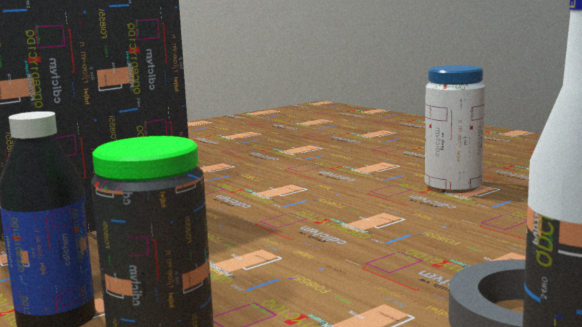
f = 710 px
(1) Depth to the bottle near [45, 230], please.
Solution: 479 millimeters
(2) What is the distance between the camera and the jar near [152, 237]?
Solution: 433 millimeters
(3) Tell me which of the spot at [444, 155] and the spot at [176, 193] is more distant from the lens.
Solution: The spot at [444, 155]
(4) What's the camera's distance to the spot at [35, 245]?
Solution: 480 millimeters
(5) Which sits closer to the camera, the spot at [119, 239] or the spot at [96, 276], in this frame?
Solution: The spot at [119, 239]
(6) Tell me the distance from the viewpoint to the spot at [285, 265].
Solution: 605 millimeters
